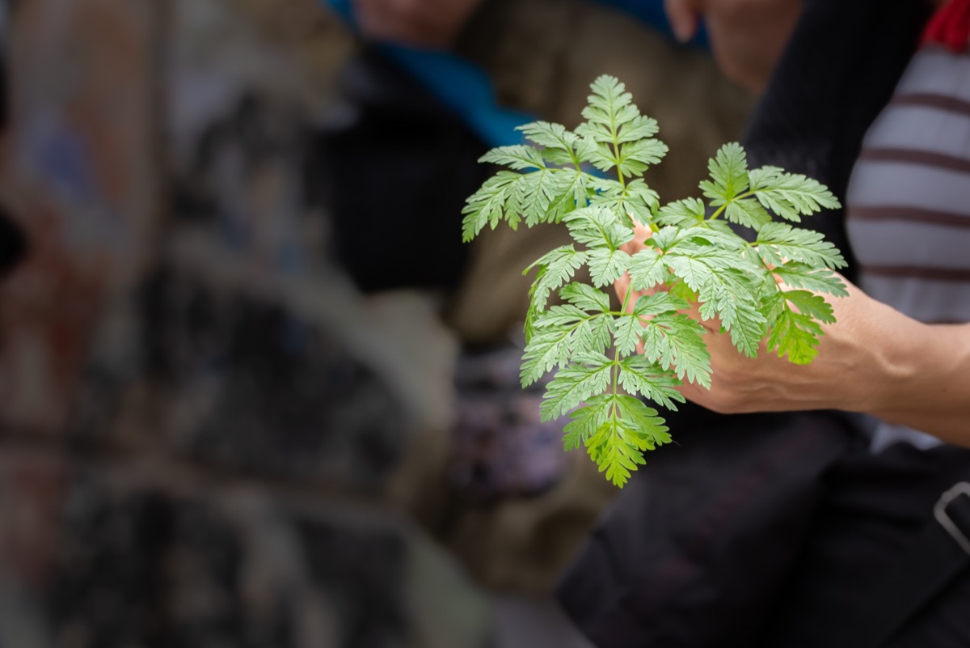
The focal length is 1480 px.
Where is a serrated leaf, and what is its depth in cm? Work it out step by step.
Location: (796, 247)
Opposite edges: (757, 238), (844, 258)
Apparent size = sqrt((844 - 757)**2 + (258 - 238)**2) = 89 px
Actual size ~ 4.6 cm
Distance from the camera = focal length * actual size / apparent size = 1480 * 4.6 / 89 = 76.5 cm
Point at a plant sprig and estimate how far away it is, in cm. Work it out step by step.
Location: (655, 271)
Opposite edges: (483, 160), (809, 361)
Apparent size = sqrt((809 - 483)**2 + (361 - 160)**2) = 383 px
Actual size ~ 19.6 cm
Distance from the camera = focal length * actual size / apparent size = 1480 * 19.6 / 383 = 75.7 cm
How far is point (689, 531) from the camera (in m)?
1.00
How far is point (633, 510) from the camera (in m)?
1.02
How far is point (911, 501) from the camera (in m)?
0.95
